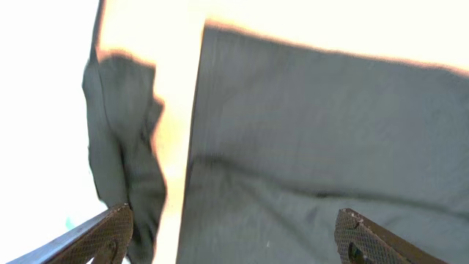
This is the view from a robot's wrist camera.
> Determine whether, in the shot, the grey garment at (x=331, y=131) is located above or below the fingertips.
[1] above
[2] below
[1]
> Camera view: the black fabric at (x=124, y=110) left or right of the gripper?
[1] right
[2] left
[2]
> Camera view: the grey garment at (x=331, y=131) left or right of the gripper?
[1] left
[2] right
[2]
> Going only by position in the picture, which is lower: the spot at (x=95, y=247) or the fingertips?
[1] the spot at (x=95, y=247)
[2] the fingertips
[1]
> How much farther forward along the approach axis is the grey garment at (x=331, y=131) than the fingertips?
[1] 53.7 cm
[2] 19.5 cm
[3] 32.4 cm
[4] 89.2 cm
[2]
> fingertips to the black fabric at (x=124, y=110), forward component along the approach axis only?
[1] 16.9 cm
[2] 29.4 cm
[1]
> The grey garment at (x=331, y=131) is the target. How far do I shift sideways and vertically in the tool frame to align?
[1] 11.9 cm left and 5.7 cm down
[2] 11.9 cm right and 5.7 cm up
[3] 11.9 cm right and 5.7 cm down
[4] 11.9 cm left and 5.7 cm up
[3]
